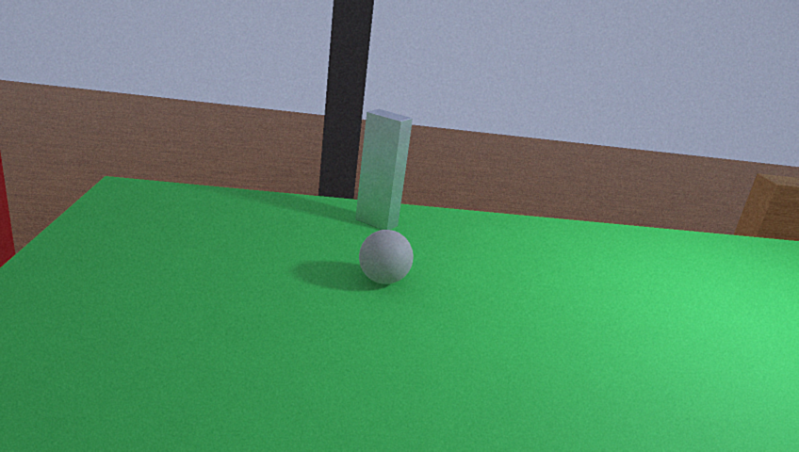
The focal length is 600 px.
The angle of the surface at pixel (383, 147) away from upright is 0 degrees.
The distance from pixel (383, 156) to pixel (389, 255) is 20 cm.
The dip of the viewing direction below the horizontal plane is 24 degrees.
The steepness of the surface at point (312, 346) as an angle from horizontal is 0 degrees.
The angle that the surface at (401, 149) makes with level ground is 89 degrees.
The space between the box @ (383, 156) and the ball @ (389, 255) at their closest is 11 cm.
